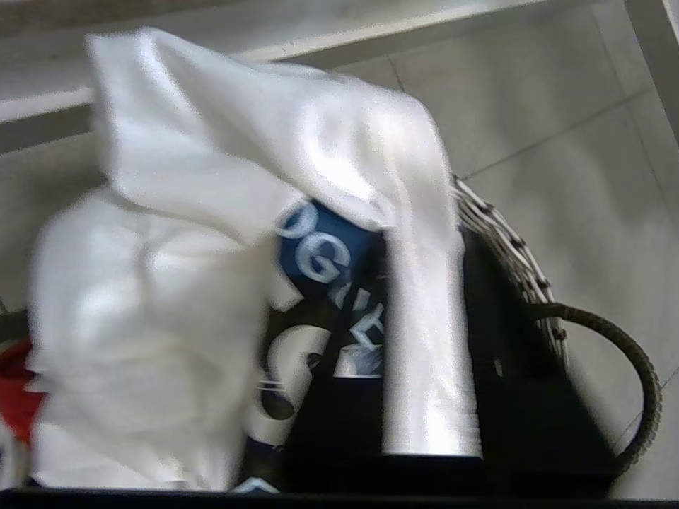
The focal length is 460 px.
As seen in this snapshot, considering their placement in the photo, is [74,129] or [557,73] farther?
[557,73]

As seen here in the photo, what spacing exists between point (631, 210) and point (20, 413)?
1187 mm

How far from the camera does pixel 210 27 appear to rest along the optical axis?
0.418 meters

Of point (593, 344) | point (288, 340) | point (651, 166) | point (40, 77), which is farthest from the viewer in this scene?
point (651, 166)

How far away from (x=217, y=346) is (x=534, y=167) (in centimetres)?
87.2

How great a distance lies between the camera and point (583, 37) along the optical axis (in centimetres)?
100.7

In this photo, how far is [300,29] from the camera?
52.7 centimetres

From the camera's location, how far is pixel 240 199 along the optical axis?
0.156 meters

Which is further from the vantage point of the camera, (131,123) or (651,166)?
(651,166)

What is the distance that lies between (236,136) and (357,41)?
54.5cm

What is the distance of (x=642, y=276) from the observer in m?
1.029

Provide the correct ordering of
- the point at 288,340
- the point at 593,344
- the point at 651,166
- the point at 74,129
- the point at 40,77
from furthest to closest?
the point at 651,166, the point at 593,344, the point at 74,129, the point at 40,77, the point at 288,340

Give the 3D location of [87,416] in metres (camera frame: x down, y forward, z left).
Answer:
(0.062, 0.183, 0.096)

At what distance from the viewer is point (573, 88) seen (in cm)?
98.1

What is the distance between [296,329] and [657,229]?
1.221 metres

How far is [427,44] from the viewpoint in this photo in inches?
31.13

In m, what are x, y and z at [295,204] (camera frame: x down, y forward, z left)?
(-0.016, 0.149, 0.014)

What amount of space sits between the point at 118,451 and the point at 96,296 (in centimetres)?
6.3

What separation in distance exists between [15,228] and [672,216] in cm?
133.2

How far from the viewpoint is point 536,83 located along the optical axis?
92.7cm

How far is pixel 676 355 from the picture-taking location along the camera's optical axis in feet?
3.456

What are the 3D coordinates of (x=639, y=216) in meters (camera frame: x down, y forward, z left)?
(-0.093, 1.041, -0.728)
